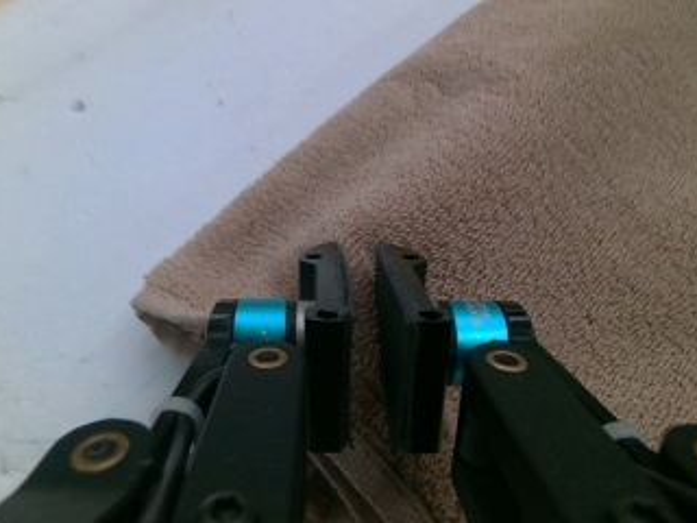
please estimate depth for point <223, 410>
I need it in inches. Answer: about 2.3 in
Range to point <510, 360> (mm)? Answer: about 76 mm
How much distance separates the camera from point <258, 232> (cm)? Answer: about 14.3 cm
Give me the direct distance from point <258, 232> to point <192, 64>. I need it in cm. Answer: about 10.5 cm
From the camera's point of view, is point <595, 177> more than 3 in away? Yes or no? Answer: yes
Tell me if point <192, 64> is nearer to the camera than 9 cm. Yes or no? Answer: no
